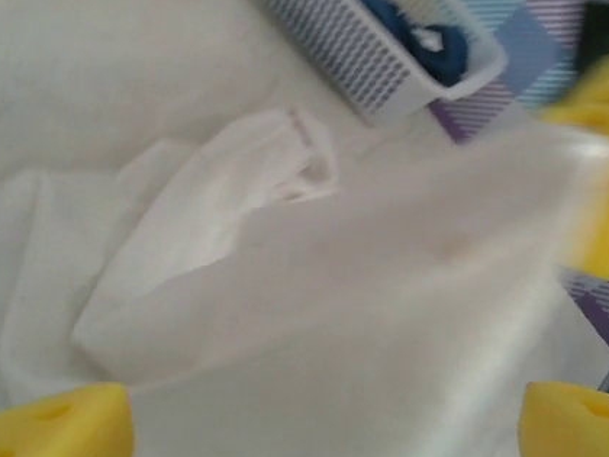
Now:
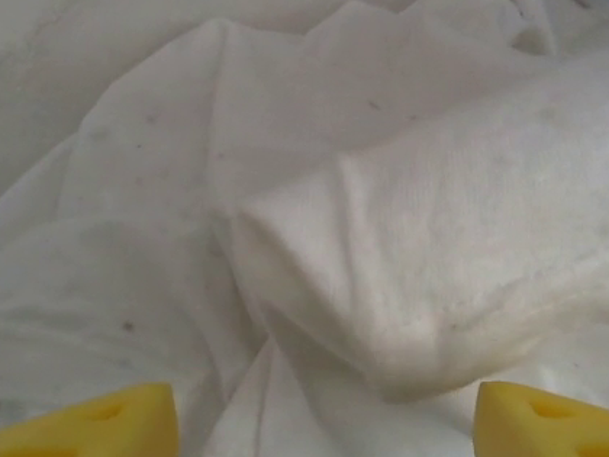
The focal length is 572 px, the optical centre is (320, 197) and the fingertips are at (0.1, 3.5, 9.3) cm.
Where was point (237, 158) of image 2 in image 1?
[43, 299]
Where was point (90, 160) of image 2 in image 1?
out of view
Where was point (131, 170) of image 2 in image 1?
out of view
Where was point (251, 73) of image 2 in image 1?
[61, 218]
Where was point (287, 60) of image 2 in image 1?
[97, 201]
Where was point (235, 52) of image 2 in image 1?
[48, 201]
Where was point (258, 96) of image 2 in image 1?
[67, 239]
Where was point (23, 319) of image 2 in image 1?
out of view
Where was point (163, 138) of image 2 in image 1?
out of view
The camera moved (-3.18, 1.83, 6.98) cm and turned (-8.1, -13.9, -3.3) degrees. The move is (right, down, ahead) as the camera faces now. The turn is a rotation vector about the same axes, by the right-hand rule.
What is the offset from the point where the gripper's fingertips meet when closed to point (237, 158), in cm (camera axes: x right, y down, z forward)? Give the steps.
Match in image 1: (43, 299)
Lens distortion: small
Without the rotation = (43, 299) rotated by (8.1, 13.9, 3.3) degrees = (199, 201)
Disparity in y = 201 - 158 = 43 px
Pixels from centre = 201 - 197 = 4 px
Depth = (focal length * move down - pixels from centre * move ahead) / disparity = (572 * 1.83 - 4 * 6.98) / 43 = (1046.76 - 27.92) / 43 = 1018.84 / 43 = 23.7 cm
Right of the camera = (x - centre x) * depth / focal length = (237 - 320) * 23.7 / 572 = -3.4 cm
Down from the camera = (y - centre y) * depth / focal length = (158 - 197) * 23.7 / 572 = -1.6 cm
Offset = (right, down, depth) - fingertips = (-3.4, -1.6, 23.7) - (0.1, 3.5, 9.3) = (-3.5, -5.1, 14.4) cm
Between the fingers? no
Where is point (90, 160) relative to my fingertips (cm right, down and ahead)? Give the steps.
Match in image 1: out of view, so can't triangulate
Depth ≈ 25.7 cm
Right of the camera = (x - centre x) * depth / focal length = (90 - 320) * 25.7 / 572 = -10.3 cm
Down from the camera = (y - centre y) * depth / focal length = (160 - 197) * 25.7 / 572 = -1.7 cm
Offset = (right, down, depth) - fingertips = (-10.3, -1.7, 25.7) - (0.1, 3.5, 9.3) = (-10.4, -5.2, 16.4) cm
Between the fingers? no
